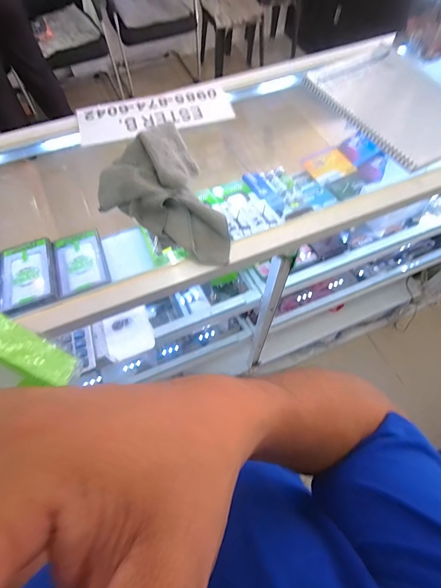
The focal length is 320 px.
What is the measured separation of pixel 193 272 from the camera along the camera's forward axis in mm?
435

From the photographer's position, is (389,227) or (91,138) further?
(389,227)

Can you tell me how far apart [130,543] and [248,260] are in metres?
0.397

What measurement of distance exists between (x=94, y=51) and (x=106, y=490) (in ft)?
7.699

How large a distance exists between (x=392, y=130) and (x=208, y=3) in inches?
87.52

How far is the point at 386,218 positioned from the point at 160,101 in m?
0.533

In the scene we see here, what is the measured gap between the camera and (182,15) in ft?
6.264

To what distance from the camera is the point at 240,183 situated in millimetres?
854

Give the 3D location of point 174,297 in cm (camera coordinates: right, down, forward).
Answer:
(-14.5, 1.1, 100.6)

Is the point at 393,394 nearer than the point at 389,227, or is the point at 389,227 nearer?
the point at 389,227

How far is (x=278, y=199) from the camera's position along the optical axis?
80.0 centimetres

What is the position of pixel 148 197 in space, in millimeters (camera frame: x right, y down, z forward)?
(-101, -135, 443)

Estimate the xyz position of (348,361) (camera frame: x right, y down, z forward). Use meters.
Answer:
(0.564, 0.297, 1.409)

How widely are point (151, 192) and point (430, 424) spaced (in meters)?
1.547

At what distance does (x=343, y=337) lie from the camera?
135.9 centimetres

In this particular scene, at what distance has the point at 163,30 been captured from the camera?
200.5 cm

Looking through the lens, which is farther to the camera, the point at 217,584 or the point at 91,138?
the point at 91,138

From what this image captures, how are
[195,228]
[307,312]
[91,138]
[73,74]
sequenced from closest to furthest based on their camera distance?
[195,228]
[91,138]
[307,312]
[73,74]

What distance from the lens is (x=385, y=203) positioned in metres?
0.495

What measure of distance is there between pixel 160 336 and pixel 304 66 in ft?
2.020

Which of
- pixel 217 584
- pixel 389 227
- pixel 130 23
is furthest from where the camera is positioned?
pixel 130 23

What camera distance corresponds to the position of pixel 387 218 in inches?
28.05

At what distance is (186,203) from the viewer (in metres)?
0.451
